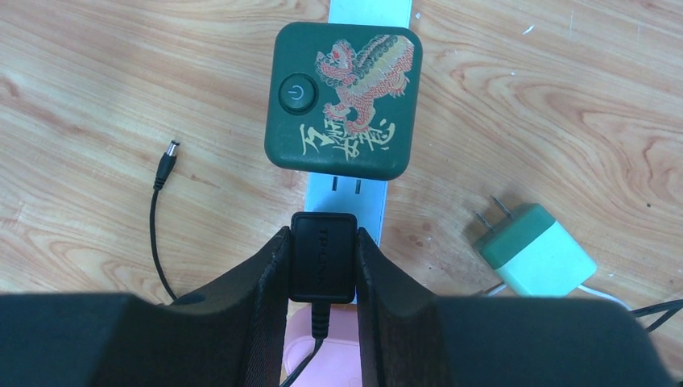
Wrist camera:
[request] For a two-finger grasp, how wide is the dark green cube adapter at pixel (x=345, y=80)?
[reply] 5.5 cm.
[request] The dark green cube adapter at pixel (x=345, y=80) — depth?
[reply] 12.7 cm.
